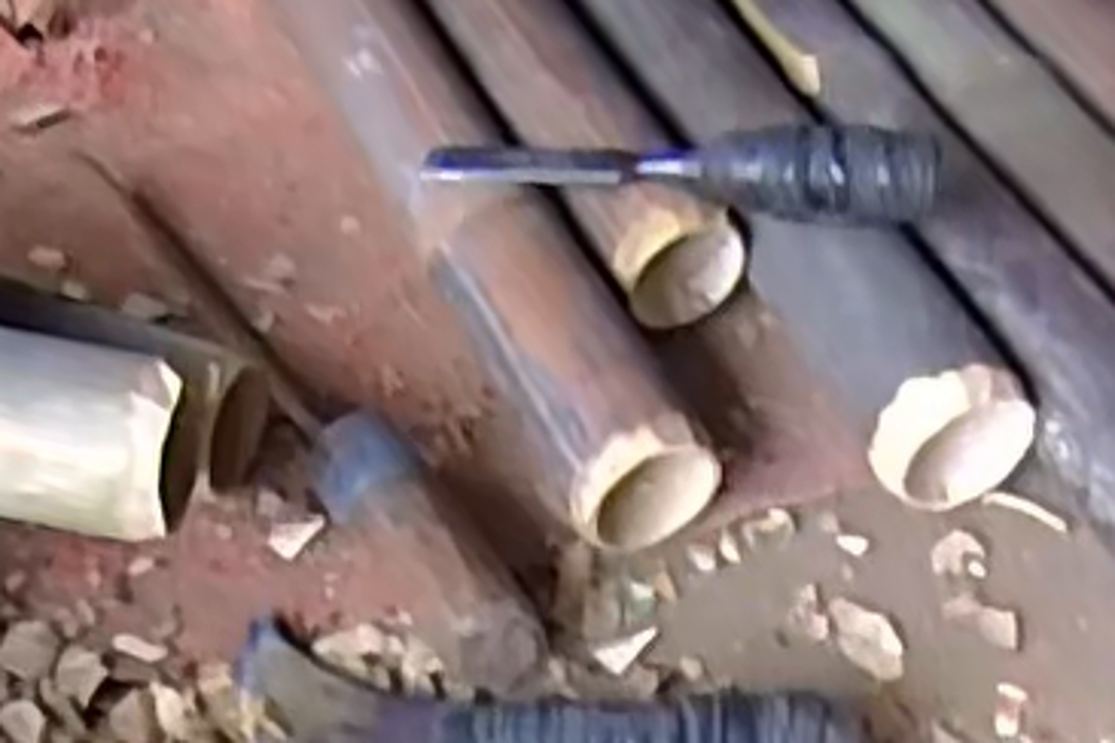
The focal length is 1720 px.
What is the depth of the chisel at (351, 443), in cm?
66.6
